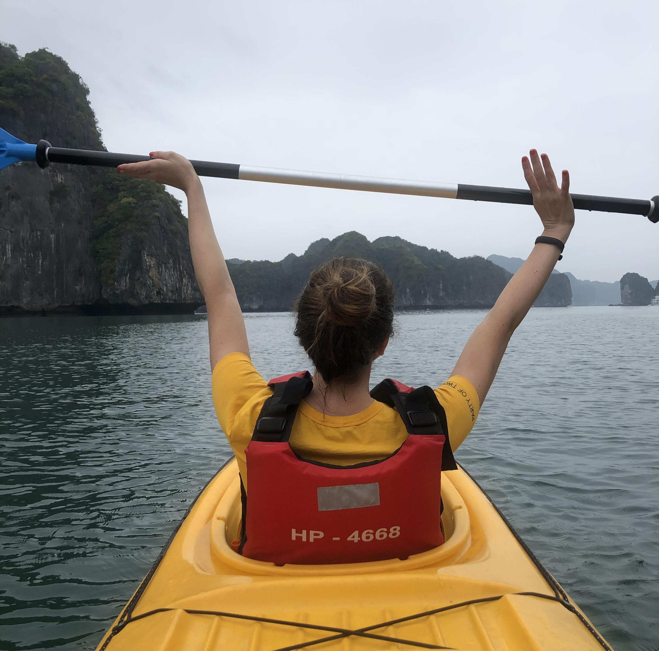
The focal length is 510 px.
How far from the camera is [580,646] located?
1.38m

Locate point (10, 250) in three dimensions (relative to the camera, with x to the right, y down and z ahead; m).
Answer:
(-30.11, -7.05, 48.44)

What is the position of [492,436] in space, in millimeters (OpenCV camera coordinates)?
(2365, 1605, 7430)

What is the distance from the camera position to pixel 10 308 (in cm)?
4753

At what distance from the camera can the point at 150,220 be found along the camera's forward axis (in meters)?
61.4

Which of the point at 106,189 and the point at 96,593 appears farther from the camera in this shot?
the point at 106,189

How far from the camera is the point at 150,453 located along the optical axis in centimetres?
656

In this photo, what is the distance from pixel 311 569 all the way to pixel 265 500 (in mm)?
296

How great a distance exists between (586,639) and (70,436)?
287 inches

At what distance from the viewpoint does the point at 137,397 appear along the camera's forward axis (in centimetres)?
1034

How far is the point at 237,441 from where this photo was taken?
146cm

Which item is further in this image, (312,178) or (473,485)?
(473,485)

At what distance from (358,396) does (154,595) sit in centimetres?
100

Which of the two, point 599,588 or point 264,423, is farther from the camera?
point 599,588

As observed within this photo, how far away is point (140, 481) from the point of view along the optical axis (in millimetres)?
5543

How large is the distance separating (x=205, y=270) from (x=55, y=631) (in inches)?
99.9

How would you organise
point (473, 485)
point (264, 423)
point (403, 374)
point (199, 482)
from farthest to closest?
point (403, 374) → point (199, 482) → point (473, 485) → point (264, 423)

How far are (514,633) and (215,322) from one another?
49.3 inches

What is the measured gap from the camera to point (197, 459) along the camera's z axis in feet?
21.0

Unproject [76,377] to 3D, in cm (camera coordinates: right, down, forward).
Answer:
(-607, 125, 1230)

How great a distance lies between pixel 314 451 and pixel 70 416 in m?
8.19

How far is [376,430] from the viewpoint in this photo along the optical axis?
1.48 m

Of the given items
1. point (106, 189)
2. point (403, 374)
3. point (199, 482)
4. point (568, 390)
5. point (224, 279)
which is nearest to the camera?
point (224, 279)
